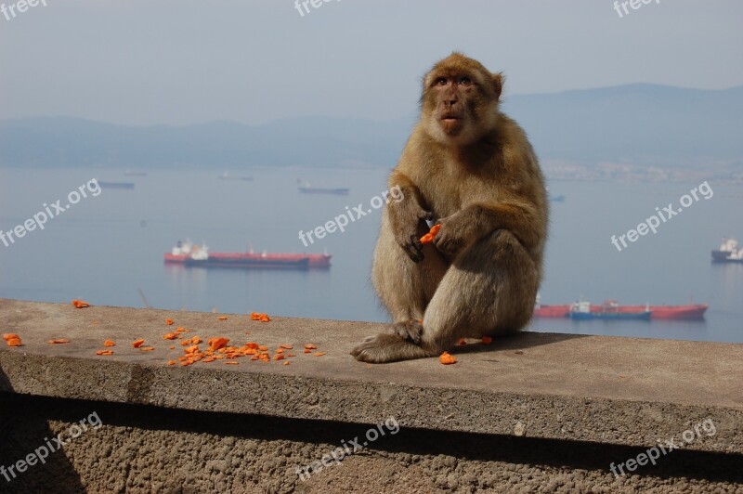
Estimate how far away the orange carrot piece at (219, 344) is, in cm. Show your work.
Edge pixels: (207, 345), (229, 340)
Physical size ~ 10.1 cm
Size in pixels = sqrt((229 - 207)**2 + (345 - 340)**2) = 23 px
Focal length ~ 960 px
Distance = focal length * physical size / size in pixels = 960 * 10.1 / 23 = 421.6 cm
